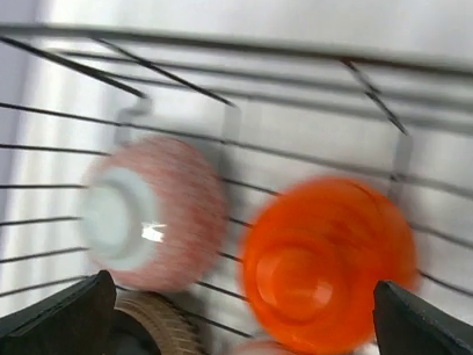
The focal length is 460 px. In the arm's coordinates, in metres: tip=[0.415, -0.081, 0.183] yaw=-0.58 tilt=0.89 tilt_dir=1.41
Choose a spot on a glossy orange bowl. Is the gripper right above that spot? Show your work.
Glossy orange bowl: at (329, 238)
Where the gripper would land: (331, 257)
Error right in the picture: about -0.003 m
Error up in the picture: about 0.010 m
Picture right, in the arm's axes = (cos(yaw), sin(yaw)) = (cos(-0.58), sin(-0.58)) = (0.836, -0.548)
Picture up, in the arm's axes = (-sin(yaw), cos(yaw)) = (0.548, 0.836)
Move = error right * picture right + error up * picture up = -0.003 * (0.836, -0.548) + 0.010 * (0.548, 0.836) = (0.003, 0.010) m
Goal = tip + move = (0.415, -0.081) + (0.003, 0.010) = (0.418, -0.071) m
Distance to move = sqrt(0.003^2 + 0.010^2) = 0.010 m
Lined up (within 0.02 m)? 0.010 < 0.02, so yes
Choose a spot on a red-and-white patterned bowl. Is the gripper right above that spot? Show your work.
Red-and-white patterned bowl: at (152, 222)
Where the gripper would land: (331, 257)
Error right in the picture: about -0.121 m
Error up in the picture: about 0.014 m
Picture right, in the arm's axes = (cos(yaw), sin(yaw)) = (cos(-0.58), sin(-0.58)) = (0.836, -0.548)
Picture up, in the arm's axes = (-sin(yaw), cos(yaw)) = (0.548, 0.836)
Move = error right * picture right + error up * picture up = -0.121 * (0.836, -0.548) + 0.014 * (0.548, 0.836) = (-0.093, 0.078) m
Goal = tip + move = (0.415, -0.081) + (-0.093, 0.078) = (0.322, -0.003) m
Distance to move = sqrt((-0.093)^2 + 0.078^2) = 0.121 m
Lined up (within 0.02 m)? 0.121 >= 0.02, so no
